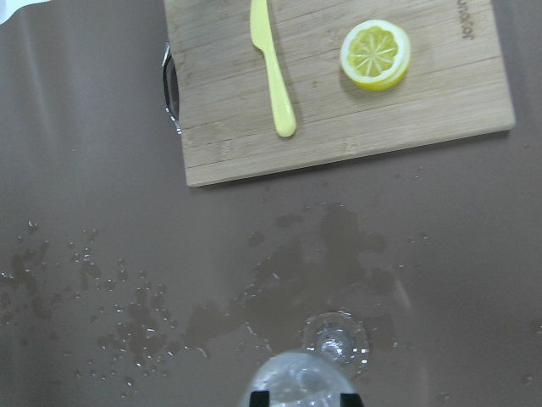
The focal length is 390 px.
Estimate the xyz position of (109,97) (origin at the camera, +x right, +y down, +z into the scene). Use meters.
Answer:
(-0.207, -0.134, 0.499)

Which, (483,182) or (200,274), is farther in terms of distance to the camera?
(200,274)

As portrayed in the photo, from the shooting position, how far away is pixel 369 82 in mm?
363

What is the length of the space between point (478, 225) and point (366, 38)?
0.20 meters

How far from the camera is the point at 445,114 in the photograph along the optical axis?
0.36m

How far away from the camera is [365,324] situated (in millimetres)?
392

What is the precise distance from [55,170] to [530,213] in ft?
1.81

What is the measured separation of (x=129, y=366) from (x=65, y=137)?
30.6 cm

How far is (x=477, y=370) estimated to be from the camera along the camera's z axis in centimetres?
35.9

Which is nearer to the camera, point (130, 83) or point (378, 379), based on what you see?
point (378, 379)

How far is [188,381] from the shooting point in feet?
1.48

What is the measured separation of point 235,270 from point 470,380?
25.3 centimetres

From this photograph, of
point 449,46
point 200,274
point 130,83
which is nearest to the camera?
point 449,46

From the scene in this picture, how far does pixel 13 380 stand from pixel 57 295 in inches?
5.55

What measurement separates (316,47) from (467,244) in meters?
0.24

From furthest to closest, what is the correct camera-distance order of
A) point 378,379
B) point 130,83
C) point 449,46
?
point 130,83 > point 378,379 > point 449,46

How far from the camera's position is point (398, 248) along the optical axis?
38.5 centimetres

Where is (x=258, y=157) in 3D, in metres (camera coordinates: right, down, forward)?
(-0.014, -0.048, 0.416)

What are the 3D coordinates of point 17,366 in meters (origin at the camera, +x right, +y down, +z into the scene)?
(-0.348, 0.225, 0.532)

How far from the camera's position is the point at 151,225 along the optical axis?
474 mm

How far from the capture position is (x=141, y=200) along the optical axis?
1.573 ft

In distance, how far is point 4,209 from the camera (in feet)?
1.80

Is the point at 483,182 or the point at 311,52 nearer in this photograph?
the point at 483,182
